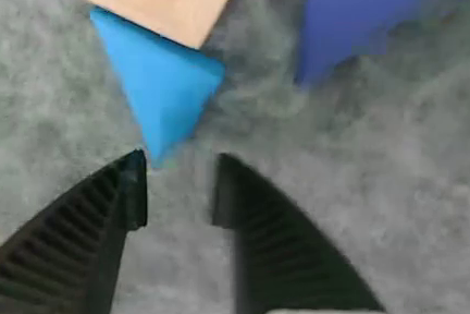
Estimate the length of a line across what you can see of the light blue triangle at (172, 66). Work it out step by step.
Real size ≈ 2.3 cm
Opposite edges: (122, 88), (203, 53)
Size in the image = √((203 − 122)² + (88 − 53)²) = 88 px
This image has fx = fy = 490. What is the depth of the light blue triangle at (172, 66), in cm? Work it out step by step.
Distance from the camera = focal length × real size / size in the image = 490 × 2.3 / 88 = 12.8 cm
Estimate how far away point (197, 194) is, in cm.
15.4
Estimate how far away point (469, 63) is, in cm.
12.0
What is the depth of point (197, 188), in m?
0.153
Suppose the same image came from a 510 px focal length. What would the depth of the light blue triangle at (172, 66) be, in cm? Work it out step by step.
Distance from the camera = focal length × real size / size in the image = 510 × 2.3 / 88 = 13.3 cm
